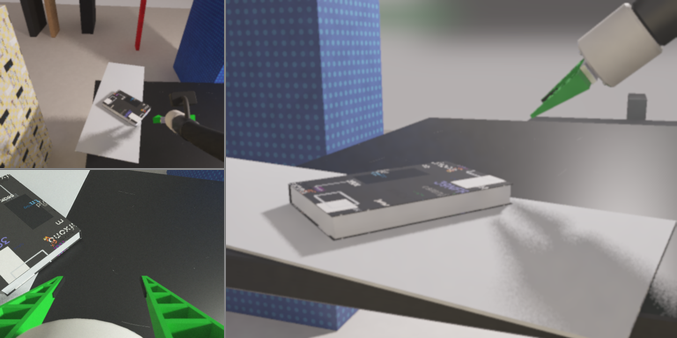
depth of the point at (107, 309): 0.203 m
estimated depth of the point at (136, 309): 0.206 m
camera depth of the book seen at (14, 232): 0.219 m
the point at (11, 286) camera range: 0.194 m
